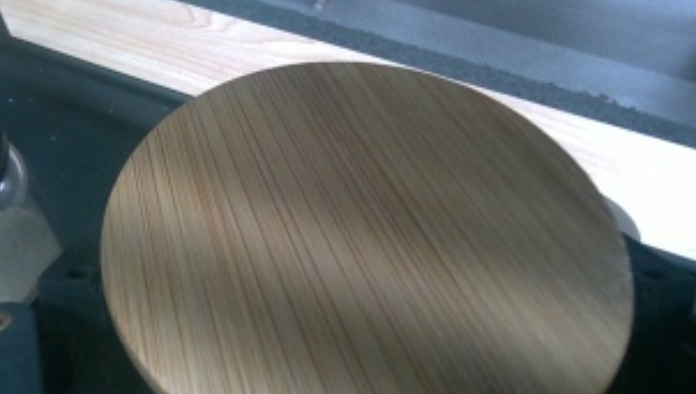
<question>How far is the spot at pixel <579, 91> from me, looking through this camera?</question>
<answer>1404 mm.</answer>
<question>Do you think the spot at pixel <563, 42> or the bamboo lid at <367, 261> is closer to the camera?</question>
<answer>The bamboo lid at <367, 261>.</answer>
<question>From the camera's viewpoint, is the spot at pixel <565, 273> closer in than the spot at pixel <74, 31>? Reply YES or NO.</question>
<answer>YES.</answer>
<question>Guess how far the spot at pixel <339, 35> is from the lens.</question>
<answer>1438 mm.</answer>
<question>Which of the spot at pixel <319, 21> and the spot at pixel <169, 296> is the camera farther from?</question>
<answer>The spot at pixel <319, 21>.</answer>
<question>How distant is the spot at pixel <339, 35> from the spot at pixel <565, 273>?</question>
<answer>1448 mm.</answer>
